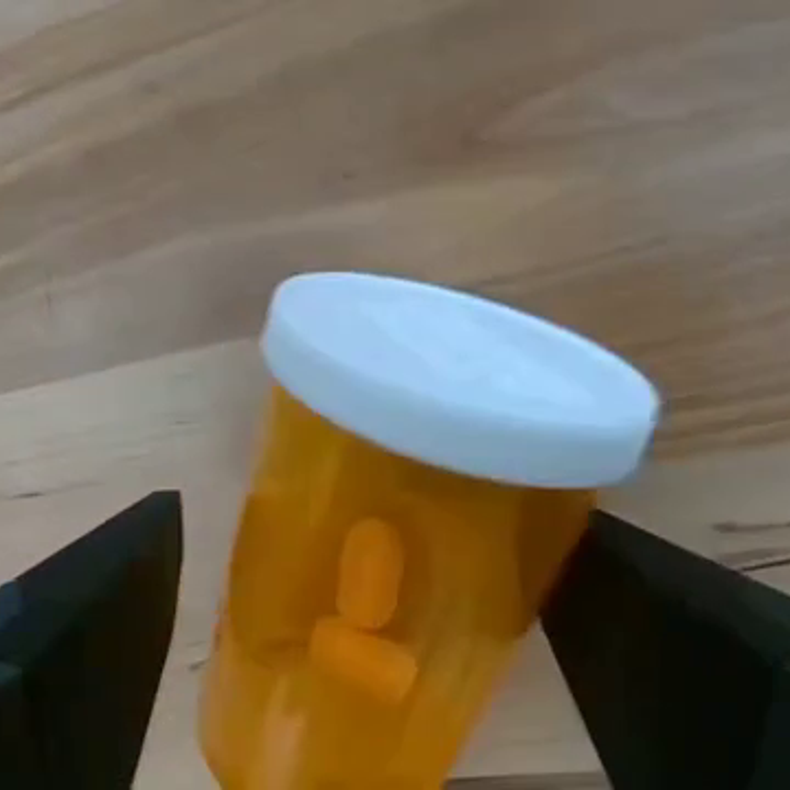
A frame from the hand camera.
<question>What's the biggest dimension of the white cap?
a. 9 mm b. 45 mm c. 21 mm</question>
<answer>b</answer>
